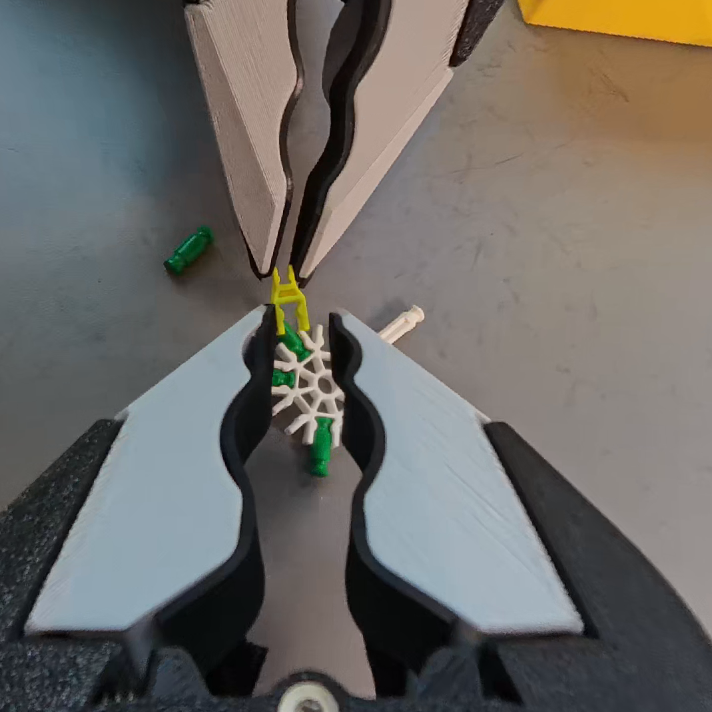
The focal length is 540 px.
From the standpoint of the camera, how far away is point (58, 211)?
0.504 feet

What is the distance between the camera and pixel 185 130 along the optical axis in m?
0.18

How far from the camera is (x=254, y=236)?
0.464ft

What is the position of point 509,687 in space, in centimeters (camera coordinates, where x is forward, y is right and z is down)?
(5.9, 1.6, 3.6)

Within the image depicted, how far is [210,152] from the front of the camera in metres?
0.18

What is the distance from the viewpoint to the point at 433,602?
67mm

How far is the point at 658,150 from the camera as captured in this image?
25.6 cm

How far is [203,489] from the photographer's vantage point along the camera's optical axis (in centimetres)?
7.9

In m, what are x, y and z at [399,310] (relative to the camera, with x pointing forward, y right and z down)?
(0.187, 0.013, -0.015)

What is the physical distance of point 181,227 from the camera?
16.6 centimetres

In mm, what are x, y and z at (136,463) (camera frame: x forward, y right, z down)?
(83, -36, 18)

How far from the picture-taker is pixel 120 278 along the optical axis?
0.508ft
